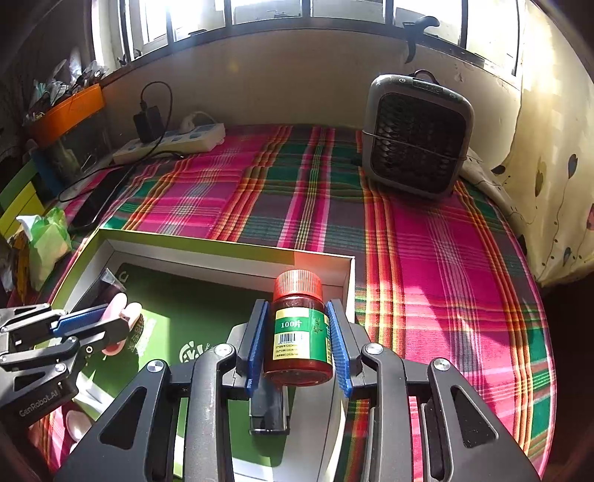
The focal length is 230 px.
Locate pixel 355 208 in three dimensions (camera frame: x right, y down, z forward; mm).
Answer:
(61, -41, 224)

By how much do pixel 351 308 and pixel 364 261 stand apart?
6.9 cm

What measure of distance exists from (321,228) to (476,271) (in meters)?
0.16

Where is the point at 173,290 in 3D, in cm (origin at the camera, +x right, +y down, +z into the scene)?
(-9.8, 3.3, 16.3)

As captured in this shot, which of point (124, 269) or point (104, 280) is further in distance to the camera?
point (124, 269)

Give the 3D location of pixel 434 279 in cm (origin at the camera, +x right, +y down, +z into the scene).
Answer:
(11.7, 2.6, 16.6)

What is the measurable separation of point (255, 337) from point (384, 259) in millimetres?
132

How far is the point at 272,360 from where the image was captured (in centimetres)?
8.9

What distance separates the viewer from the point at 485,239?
0.640ft

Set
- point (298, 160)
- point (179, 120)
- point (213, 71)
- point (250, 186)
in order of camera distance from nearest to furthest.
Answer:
point (250, 186) → point (298, 160) → point (213, 71) → point (179, 120)

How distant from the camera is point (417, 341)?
134mm

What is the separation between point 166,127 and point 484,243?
55.3cm

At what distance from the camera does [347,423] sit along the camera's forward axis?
0.338 ft

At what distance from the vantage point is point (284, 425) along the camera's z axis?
9.7 cm

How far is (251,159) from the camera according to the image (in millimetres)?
298

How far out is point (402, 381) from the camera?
2.36 inches

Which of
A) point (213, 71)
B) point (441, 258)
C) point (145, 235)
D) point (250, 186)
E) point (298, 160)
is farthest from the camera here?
point (213, 71)

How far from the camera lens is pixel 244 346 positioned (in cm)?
8.2

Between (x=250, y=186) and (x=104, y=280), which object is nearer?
(x=104, y=280)

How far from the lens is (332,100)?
34.0 centimetres

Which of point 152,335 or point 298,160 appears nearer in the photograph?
point 152,335

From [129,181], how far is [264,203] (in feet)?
0.85

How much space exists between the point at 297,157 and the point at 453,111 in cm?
21.0
